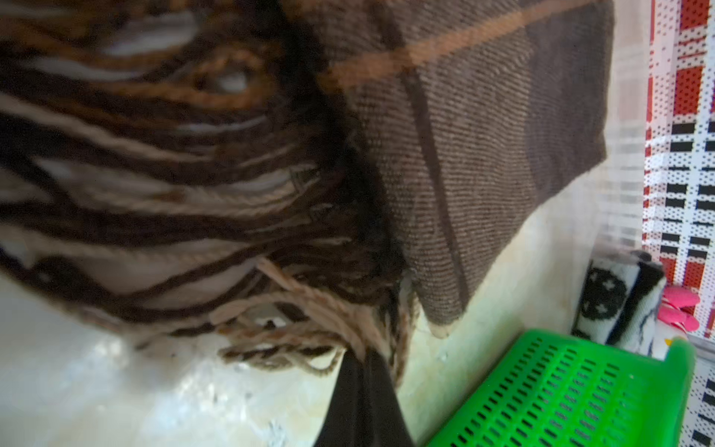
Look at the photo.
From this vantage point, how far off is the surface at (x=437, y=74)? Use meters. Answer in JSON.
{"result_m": 0.088}

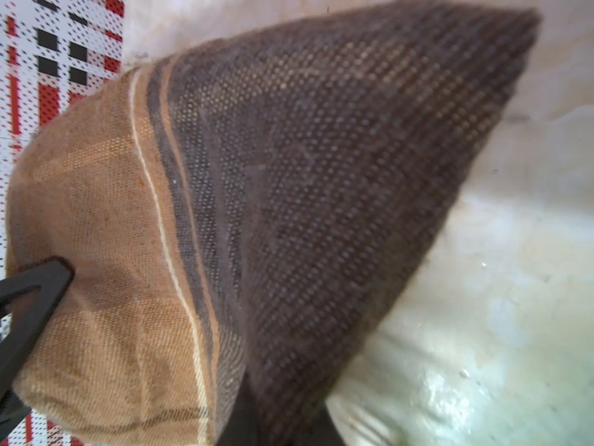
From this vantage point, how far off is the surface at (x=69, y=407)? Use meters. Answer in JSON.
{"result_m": 0.134}

